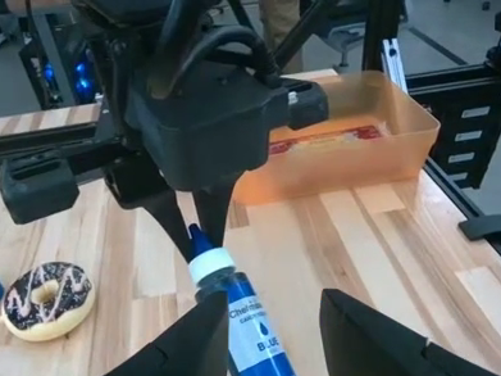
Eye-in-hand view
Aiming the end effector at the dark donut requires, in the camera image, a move down.
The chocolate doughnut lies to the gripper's left.
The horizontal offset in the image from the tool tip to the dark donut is twenty centimetres left.
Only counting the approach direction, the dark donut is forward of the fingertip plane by twenty-two centimetres.
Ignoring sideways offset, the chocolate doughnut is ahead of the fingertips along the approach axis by twenty-five centimetres.
